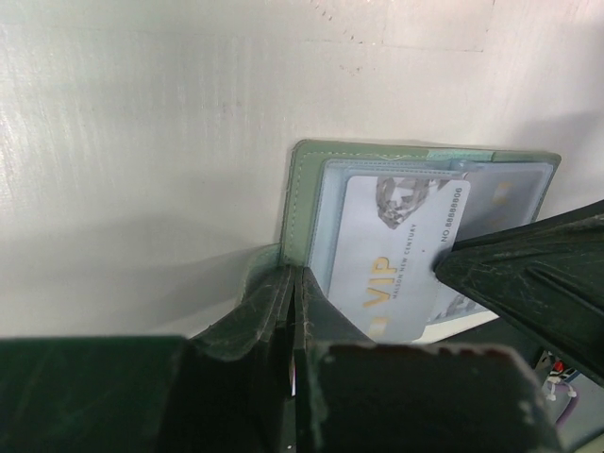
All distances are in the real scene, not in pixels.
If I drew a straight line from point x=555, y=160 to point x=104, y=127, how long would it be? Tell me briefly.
I'd say 21.6 centimeters.

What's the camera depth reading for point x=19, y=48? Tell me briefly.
Approximately 8.6 centimeters.

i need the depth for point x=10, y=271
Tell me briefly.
Its depth is about 10.6 centimeters.

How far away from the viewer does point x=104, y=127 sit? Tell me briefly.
Around 10.0 centimeters.

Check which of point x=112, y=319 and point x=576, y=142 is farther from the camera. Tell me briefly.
My answer is point x=576, y=142.

